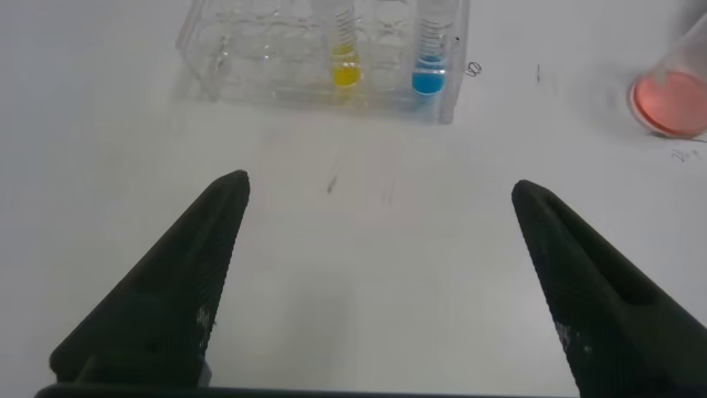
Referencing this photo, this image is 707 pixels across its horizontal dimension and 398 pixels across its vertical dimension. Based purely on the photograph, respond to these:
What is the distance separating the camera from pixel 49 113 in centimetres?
38.3

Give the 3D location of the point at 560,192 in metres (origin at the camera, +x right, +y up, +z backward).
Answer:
(0.180, 0.009, -0.306)

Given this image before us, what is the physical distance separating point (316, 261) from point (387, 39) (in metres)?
0.213

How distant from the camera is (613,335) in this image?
7.1 centimetres

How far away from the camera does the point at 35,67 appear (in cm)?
40.7

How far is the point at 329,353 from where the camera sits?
0.276 m

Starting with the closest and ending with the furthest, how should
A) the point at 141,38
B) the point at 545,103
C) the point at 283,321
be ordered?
the point at 283,321 → the point at 545,103 → the point at 141,38

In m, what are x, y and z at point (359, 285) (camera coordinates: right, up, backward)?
(0.007, -0.067, -0.292)

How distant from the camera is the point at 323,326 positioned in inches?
11.15

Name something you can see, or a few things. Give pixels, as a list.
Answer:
- beaker (672, 91)

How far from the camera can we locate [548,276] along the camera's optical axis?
0.095 m

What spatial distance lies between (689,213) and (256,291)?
363 mm

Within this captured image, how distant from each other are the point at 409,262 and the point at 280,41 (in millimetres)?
241

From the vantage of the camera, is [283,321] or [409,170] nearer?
[283,321]

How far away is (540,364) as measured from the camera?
262 millimetres

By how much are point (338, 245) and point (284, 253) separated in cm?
4.7

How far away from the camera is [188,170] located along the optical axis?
13.55 inches

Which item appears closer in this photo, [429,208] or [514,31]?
[429,208]
